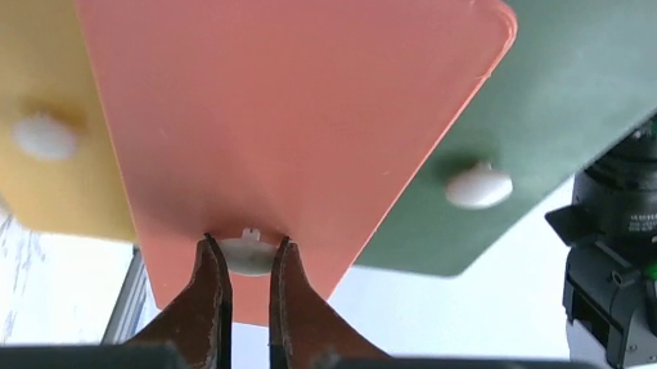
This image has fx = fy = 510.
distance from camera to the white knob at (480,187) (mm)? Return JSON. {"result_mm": 159}
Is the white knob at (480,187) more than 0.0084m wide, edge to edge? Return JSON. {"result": true}
